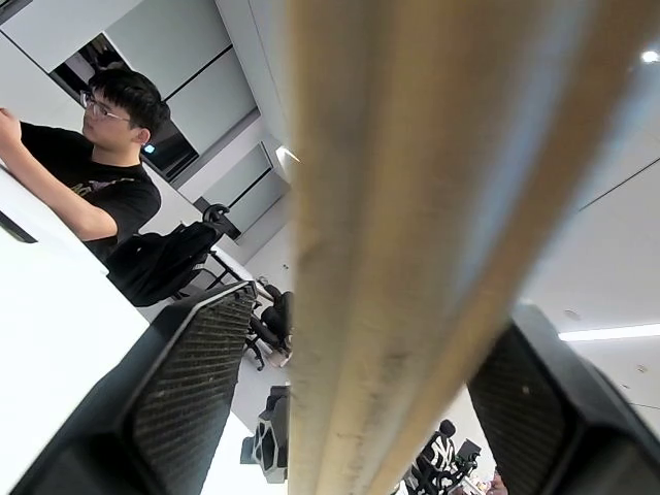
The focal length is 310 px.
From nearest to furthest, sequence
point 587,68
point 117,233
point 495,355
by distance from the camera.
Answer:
point 587,68 < point 495,355 < point 117,233

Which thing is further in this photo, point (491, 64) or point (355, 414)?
point (355, 414)

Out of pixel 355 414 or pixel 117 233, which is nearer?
pixel 355 414

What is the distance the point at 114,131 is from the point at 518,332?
123.4 cm

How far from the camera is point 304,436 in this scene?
0.291 feet

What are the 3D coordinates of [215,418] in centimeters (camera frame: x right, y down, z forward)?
(-3.0, 3.6, 7.4)

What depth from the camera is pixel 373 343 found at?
0.059m

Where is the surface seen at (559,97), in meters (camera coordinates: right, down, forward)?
(0.031, -0.024, 0.044)

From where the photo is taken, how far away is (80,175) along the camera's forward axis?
97.0cm

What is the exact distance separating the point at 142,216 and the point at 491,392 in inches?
46.96

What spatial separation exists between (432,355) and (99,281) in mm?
816

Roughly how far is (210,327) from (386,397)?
42 mm

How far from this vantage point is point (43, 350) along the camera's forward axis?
381 mm

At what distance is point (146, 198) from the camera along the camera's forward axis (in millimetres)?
1041

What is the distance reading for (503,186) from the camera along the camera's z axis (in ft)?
0.146

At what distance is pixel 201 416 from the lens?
0.068 metres

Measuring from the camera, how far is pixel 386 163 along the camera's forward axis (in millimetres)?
50

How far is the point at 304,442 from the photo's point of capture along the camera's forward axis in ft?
0.299

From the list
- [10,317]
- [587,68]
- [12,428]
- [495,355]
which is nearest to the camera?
[587,68]

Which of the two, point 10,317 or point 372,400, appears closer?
point 372,400

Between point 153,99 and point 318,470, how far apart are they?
124.2 cm

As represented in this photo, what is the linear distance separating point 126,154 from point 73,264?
549mm

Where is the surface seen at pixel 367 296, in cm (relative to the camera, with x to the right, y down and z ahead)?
(0.4, 0.5, 5.3)
